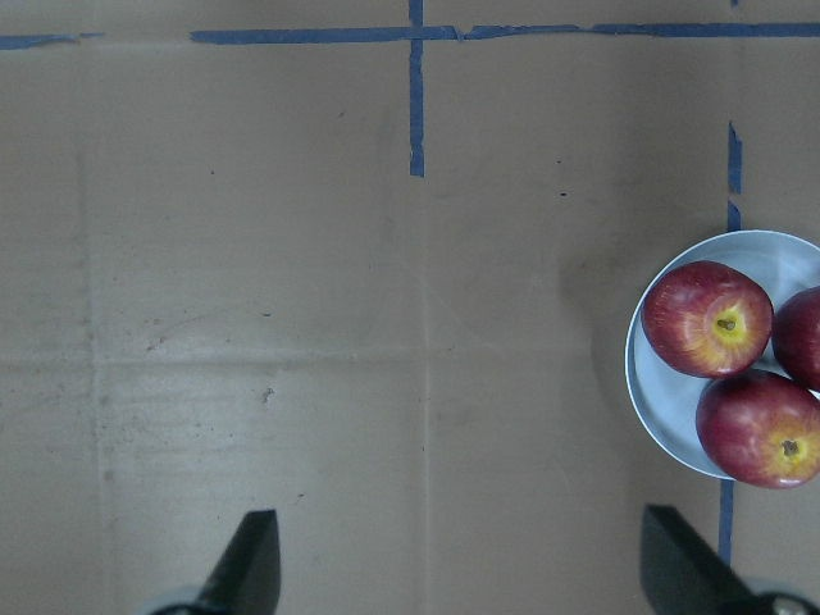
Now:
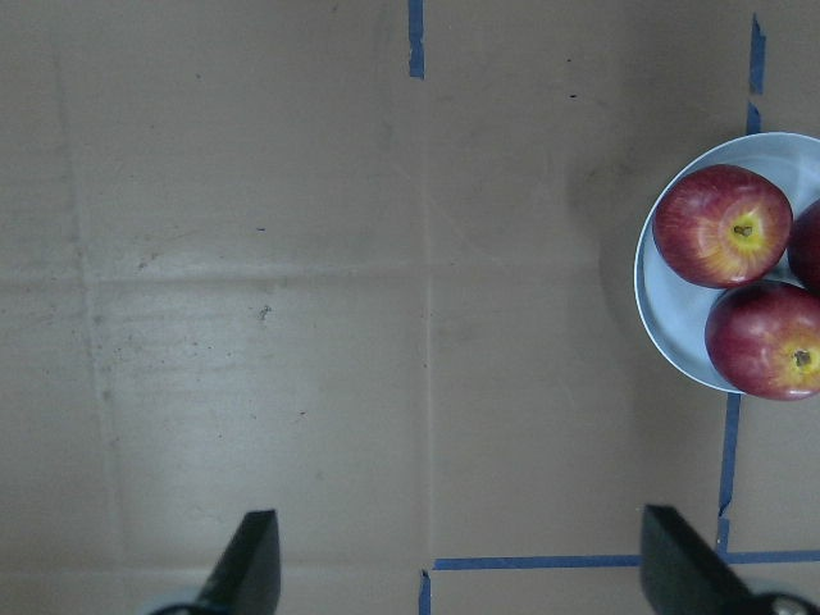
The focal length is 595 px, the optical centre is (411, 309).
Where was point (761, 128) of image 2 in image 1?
[741, 225]
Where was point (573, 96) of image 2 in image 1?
[563, 194]
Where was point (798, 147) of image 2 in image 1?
[777, 244]
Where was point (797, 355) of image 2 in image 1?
[785, 445]
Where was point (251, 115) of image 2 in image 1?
[261, 209]
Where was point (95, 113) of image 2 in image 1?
[113, 205]
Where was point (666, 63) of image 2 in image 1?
[650, 165]
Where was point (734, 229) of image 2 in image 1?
[718, 323]
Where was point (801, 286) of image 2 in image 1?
[786, 375]
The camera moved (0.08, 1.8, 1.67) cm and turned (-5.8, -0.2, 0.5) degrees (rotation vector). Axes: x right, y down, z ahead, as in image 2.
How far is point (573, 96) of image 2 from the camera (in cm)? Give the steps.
In image 1: (563, 194)
Lens distortion: small
With the camera's turn undone = (563, 194) rotated by (5.8, 0.2, -0.5) degrees = (568, 129)
Disparity in y = 129 − 96 = 33 px
Pixels from centre = 129 − 309 = -180 px
Depth = (focal length × move down − pixels from centre × move ahead) ÷ disparity = (595 × 1.8 − (-180) × 1.67) ÷ 33 = (1071 − (-300.6)) ÷ 33 = 1371.6 ÷ 33 = 41.6 cm
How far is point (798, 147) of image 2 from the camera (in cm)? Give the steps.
In image 1: (777, 244)
Lens distortion: small
With the camera's turn undone = (777, 244) rotated by (5.8, 0.2, -0.5) degrees = (785, 179)
Disparity in y = 179 − 147 = 32 px
Pixels from centre = 179 − 309 = -130 px
Depth = (focal length × move down − pixels from centre × move ahead) ÷ disparity = (595 × 1.8 − (-130) × 1.67) ÷ 32 = (1071 − (-217.1)) ÷ 32 = 1288.1 ÷ 32 = 40.3 cm
